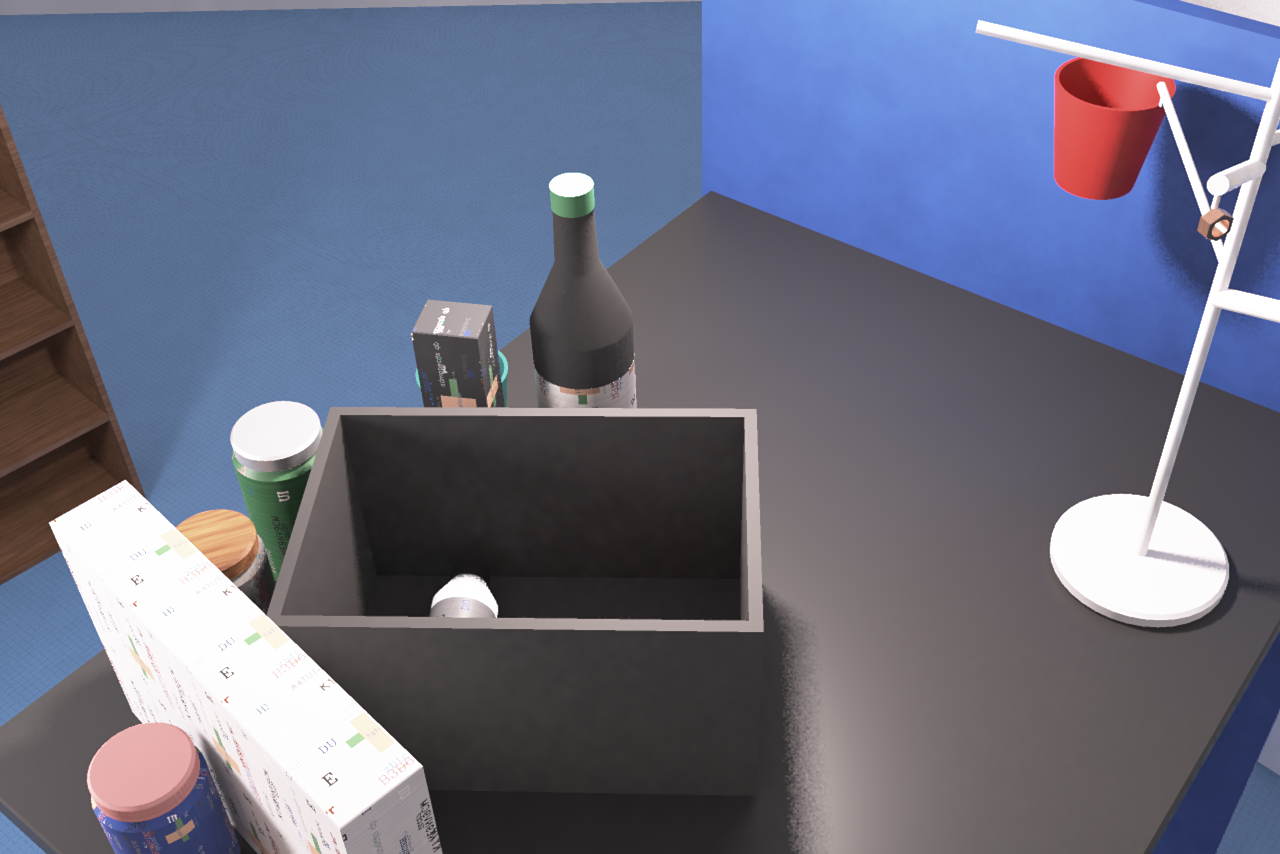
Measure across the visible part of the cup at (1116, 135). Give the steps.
Real size ≈ 7.2 cm
Opposite edges: (1054, 121), (1151, 144)
Size in the image = √((1151 - 1054)² + (144 - 121)²) = 100 px
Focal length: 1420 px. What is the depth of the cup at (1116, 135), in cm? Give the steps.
Depth = focal length · real size / size in the image = 1420 · 7.2 / 100 = 102.2 cm
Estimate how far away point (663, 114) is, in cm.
324.7
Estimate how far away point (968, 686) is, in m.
1.013
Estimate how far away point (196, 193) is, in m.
3.055
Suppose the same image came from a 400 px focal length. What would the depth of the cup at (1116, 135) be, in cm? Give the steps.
Depth = focal length · real size / size in the image = 400 · 7.2 / 100 = 28.8 cm
